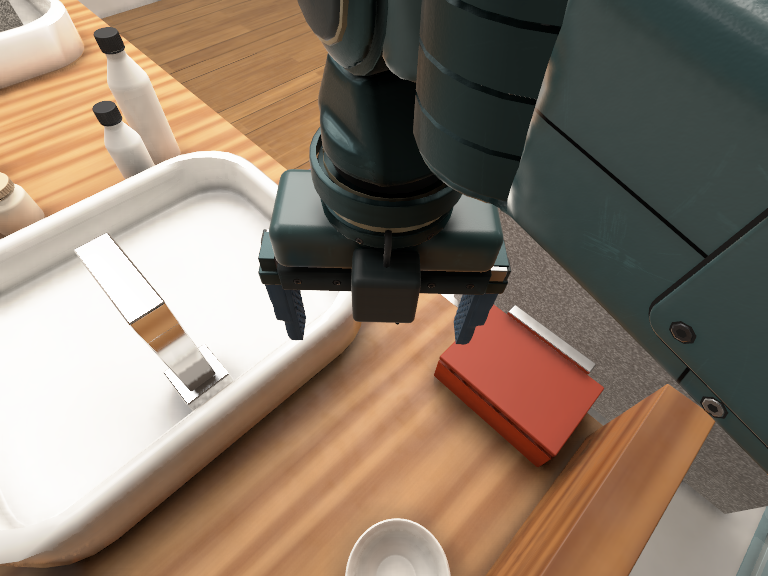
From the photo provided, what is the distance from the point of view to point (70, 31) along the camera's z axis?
1.030m

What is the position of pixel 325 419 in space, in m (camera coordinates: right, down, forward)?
(-0.080, 0.179, 0.584)

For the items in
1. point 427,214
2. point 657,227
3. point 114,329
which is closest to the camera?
point 657,227

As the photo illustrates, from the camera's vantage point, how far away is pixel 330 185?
171 mm

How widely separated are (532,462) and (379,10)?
1.875 ft

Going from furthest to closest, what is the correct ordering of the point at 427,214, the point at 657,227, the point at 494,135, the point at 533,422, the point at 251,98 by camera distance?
the point at 251,98, the point at 533,422, the point at 427,214, the point at 494,135, the point at 657,227

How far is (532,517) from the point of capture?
502 millimetres

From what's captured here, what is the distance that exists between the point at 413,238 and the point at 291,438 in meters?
0.460

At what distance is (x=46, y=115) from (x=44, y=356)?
2.107 feet

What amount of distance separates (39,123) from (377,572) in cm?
108.5

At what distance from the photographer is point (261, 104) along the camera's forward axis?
243.6 centimetres

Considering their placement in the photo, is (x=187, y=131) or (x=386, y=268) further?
(x=187, y=131)

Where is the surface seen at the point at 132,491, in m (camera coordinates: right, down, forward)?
(-0.264, 0.214, 0.451)

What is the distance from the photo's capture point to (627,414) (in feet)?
1.557

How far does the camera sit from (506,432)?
0.561 metres

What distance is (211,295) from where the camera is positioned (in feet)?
2.156

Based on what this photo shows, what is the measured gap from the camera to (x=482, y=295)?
0.850 feet

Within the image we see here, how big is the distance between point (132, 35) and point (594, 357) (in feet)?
10.894

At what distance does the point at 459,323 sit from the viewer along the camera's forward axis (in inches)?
11.84

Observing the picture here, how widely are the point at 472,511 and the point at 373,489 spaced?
12.4cm

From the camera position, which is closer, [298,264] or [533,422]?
[298,264]

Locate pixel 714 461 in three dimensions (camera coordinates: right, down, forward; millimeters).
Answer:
(905, 475, 1175)

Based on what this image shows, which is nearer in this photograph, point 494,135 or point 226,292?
point 494,135
